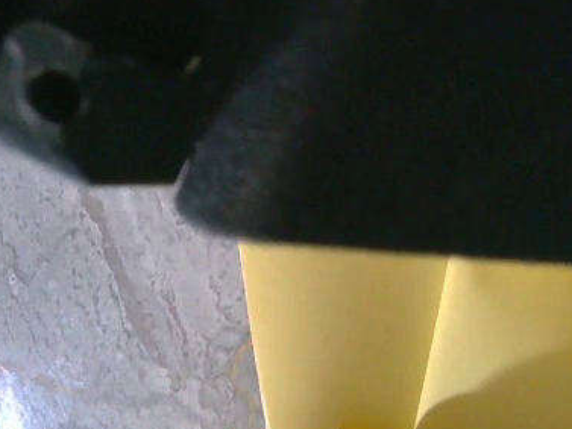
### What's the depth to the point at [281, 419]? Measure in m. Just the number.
0.10

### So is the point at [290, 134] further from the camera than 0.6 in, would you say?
yes

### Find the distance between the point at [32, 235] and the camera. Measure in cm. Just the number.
15

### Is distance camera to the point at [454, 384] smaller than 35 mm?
no

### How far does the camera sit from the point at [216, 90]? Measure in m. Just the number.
0.03

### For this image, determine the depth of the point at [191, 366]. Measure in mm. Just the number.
119

